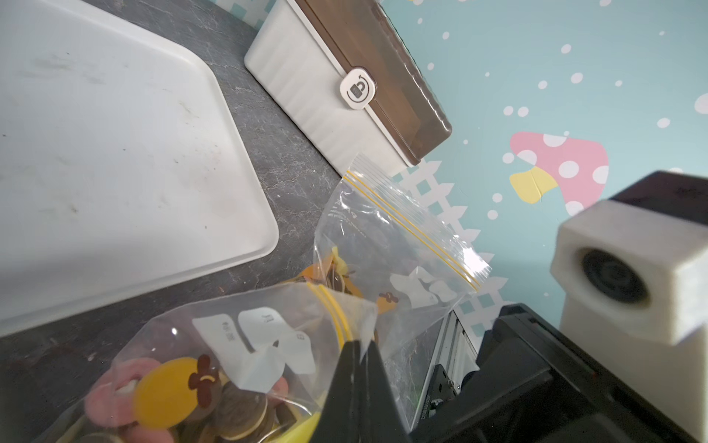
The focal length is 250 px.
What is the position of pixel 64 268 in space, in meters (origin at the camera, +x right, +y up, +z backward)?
(-0.184, -0.032, -0.155)

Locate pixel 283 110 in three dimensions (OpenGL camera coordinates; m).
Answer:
(-0.134, 0.177, -0.448)

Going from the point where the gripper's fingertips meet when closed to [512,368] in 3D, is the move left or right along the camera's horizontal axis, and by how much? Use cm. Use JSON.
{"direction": "right", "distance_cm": 7.5}

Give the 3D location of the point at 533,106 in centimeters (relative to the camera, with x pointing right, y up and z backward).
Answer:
(36.2, 20.9, -51.0)

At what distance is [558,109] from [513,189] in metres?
0.162

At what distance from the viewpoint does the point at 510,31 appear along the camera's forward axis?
0.513 m

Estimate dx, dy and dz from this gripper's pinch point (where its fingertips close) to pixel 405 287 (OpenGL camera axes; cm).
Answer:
(5.1, -2.1, -16.7)

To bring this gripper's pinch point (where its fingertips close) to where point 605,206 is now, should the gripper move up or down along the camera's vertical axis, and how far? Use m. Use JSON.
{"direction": "up", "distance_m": 0.053}

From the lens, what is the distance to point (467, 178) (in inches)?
23.01

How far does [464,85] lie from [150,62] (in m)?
0.567

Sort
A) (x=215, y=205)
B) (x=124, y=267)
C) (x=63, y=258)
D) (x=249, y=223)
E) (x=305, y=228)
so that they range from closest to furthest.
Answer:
(x=63, y=258), (x=124, y=267), (x=215, y=205), (x=249, y=223), (x=305, y=228)

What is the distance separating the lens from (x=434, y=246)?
0.782ft

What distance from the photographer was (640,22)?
1.404ft

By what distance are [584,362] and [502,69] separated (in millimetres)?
578

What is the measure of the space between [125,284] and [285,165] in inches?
9.63

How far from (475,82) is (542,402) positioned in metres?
0.591

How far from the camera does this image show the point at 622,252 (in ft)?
0.240

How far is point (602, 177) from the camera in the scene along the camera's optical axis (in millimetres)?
474

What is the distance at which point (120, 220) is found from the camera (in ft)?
0.615

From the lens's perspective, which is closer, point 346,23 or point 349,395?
point 349,395

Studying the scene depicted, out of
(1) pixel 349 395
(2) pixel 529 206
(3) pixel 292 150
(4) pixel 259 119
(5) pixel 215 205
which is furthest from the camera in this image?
(2) pixel 529 206

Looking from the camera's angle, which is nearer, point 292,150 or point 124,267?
point 124,267

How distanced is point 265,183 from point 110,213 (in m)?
0.164

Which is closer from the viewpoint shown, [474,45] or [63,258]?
[63,258]

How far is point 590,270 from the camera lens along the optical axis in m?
0.086

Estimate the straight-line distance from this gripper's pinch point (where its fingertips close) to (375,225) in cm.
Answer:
14.1

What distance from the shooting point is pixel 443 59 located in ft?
1.892
